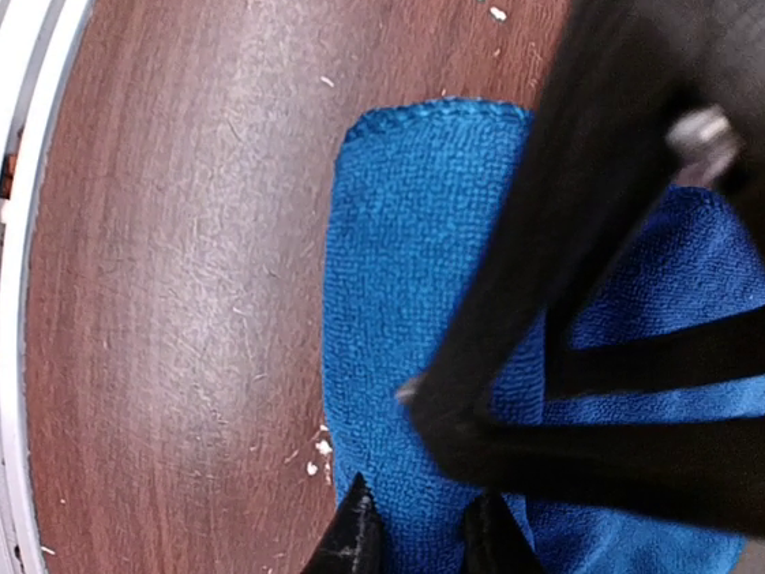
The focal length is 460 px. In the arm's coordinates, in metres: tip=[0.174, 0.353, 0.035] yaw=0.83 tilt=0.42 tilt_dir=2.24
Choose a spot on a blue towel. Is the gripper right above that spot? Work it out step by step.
Blue towel: at (423, 171)
Going straight down, the gripper lands at: (423, 491)
Error right in the image ≈ -0.001 m
Error up in the image ≈ 0.065 m
Image right, in the arm's axes = (cos(yaw), sin(yaw)) = (cos(0.83), sin(0.83)) = (0.675, 0.738)
Image up, in the arm's axes = (-sin(yaw), cos(yaw)) = (-0.738, 0.675)
Move = error right * image right + error up * image up = -0.001 * (0.675, 0.738) + 0.065 * (-0.738, 0.675) = (-0.049, 0.043) m
Goal = tip + move = (0.174, 0.353) + (-0.049, 0.043) = (0.125, 0.396) m
Distance to move = sqrt((-0.049)^2 + 0.043^2) = 0.065 m
Lined up (within 0.02 m)? 0.065 >= 0.02, so no
